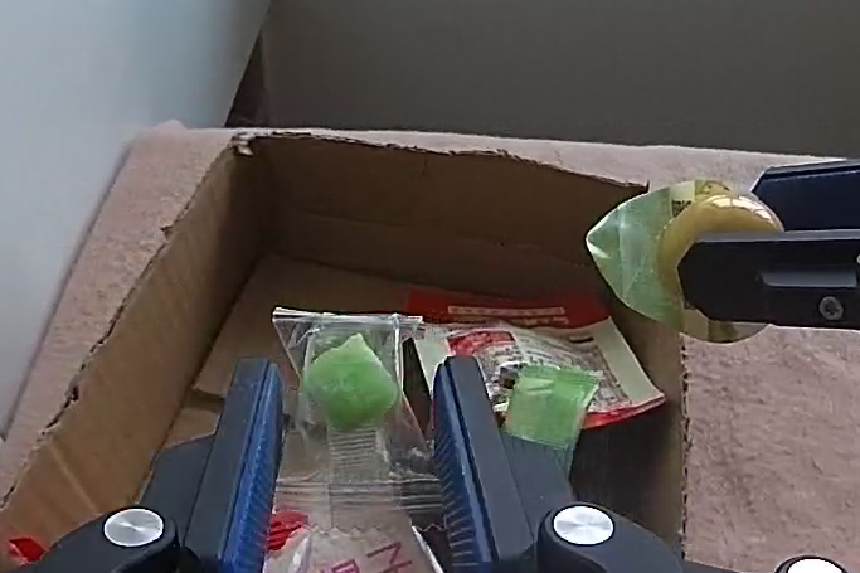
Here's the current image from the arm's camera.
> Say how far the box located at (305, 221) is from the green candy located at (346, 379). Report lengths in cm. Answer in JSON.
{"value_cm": 20.3}
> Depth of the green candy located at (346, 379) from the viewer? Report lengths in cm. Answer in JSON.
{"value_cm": 11.7}
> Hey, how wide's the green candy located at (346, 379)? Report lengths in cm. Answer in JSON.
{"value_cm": 1.3}
